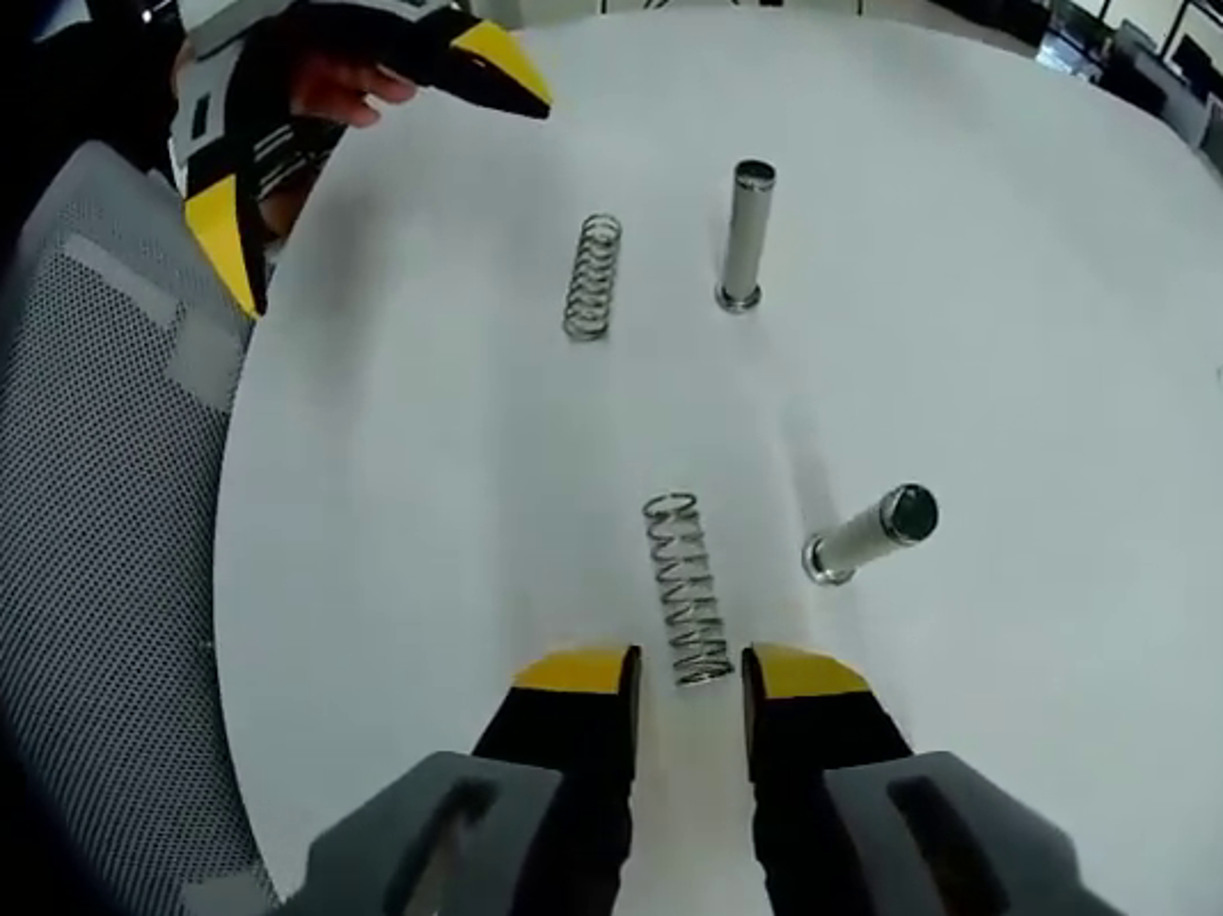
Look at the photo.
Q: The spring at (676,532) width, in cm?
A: 1.5 centimeters
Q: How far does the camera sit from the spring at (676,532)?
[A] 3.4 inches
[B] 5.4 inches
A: B
